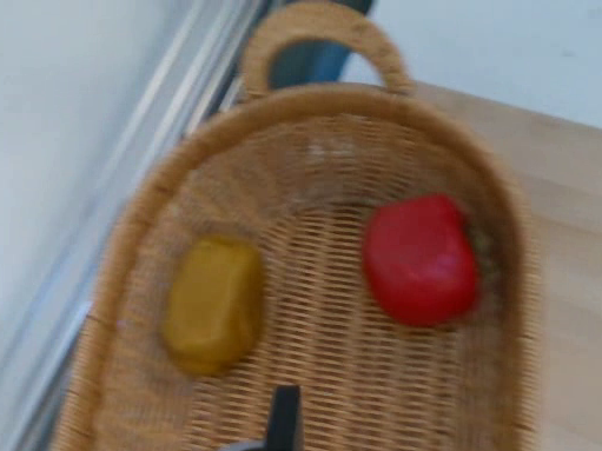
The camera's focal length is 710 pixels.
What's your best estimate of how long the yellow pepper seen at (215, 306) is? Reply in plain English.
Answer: 8.7 cm.
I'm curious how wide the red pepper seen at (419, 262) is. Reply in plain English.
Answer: Something like 6.1 cm.
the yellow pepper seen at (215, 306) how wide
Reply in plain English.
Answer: Somewhere near 6.0 cm.
